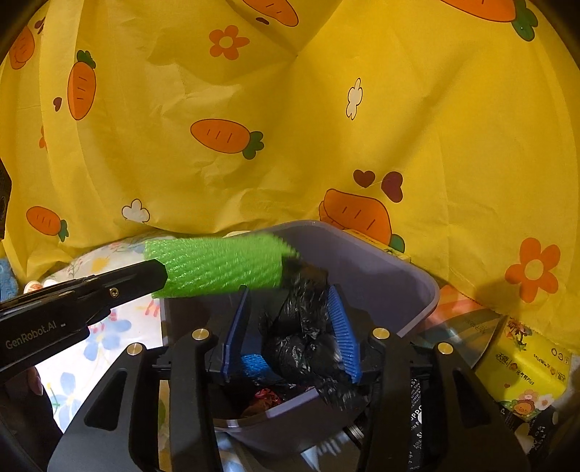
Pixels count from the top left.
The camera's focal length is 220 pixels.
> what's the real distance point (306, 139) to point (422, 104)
27.6 centimetres.
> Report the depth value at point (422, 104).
21.0 centimetres.
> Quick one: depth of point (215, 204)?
50.8 centimetres.
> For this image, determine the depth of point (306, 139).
45.0 centimetres.
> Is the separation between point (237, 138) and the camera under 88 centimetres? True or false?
True.
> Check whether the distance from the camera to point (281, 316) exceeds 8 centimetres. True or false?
True.
